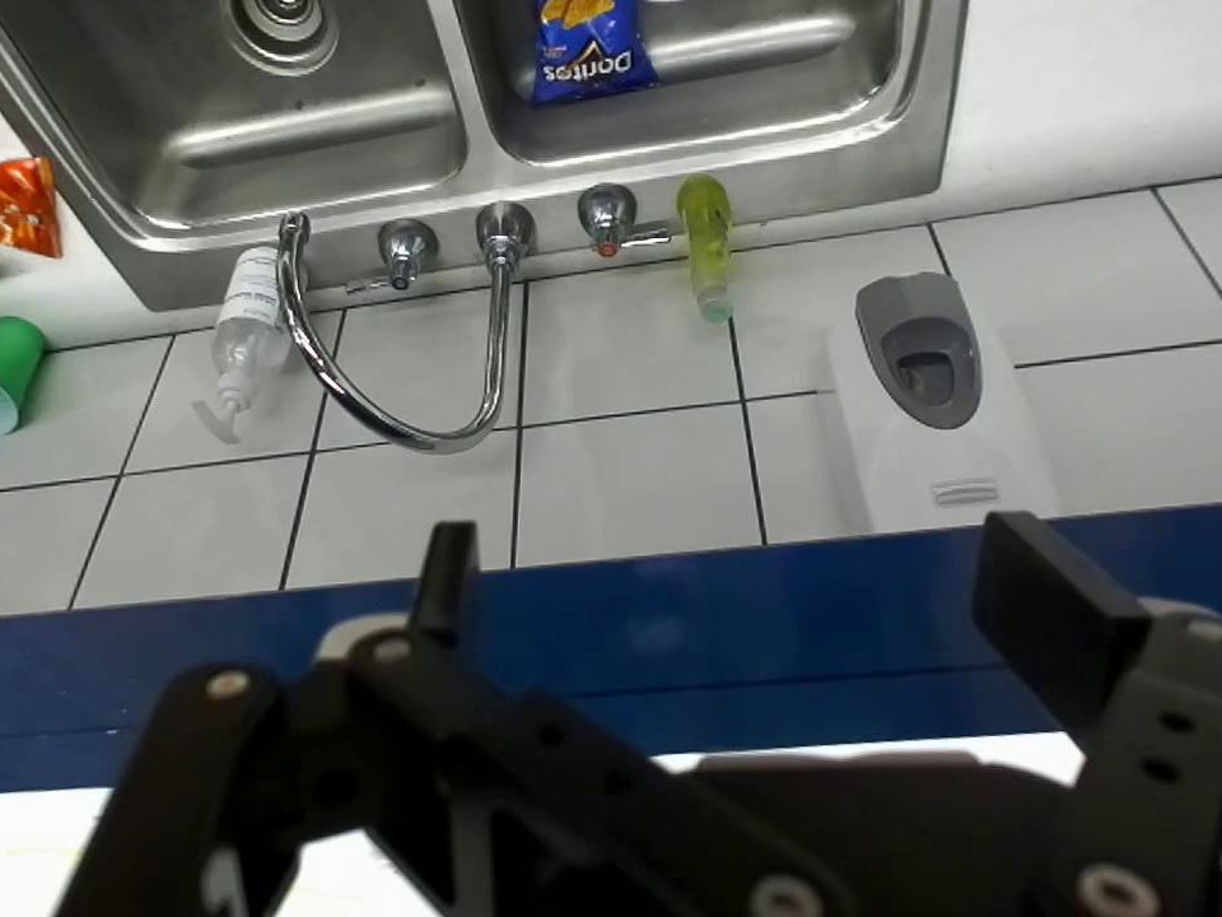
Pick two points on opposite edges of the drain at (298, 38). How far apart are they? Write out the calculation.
True span ~ 10.2 cm
Opposite edges: (231, 38), (337, 38)
Apparent span = 337 - 231 = 106 px
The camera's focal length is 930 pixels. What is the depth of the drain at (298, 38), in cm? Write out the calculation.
Depth = focal length * true span / apparent span = 930 * 10.2 / 106 = 89.5 cm
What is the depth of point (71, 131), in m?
0.852
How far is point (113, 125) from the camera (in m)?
0.892
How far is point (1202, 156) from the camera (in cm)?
82.0
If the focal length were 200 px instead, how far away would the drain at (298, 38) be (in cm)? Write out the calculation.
Depth = focal length * true span / apparent span = 200 * 10.2 / 106 = 19.2 cm
